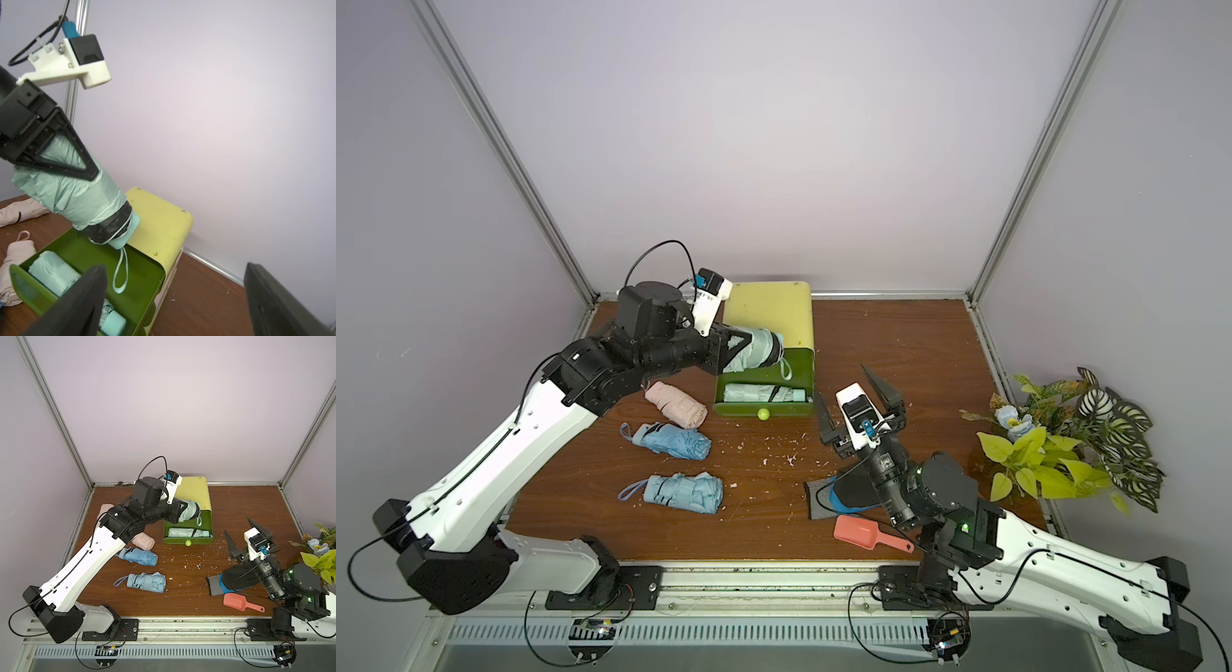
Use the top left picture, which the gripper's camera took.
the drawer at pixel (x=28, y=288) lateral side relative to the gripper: Left
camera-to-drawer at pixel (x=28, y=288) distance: 0.266 m
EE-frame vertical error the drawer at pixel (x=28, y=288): 0.172 m down
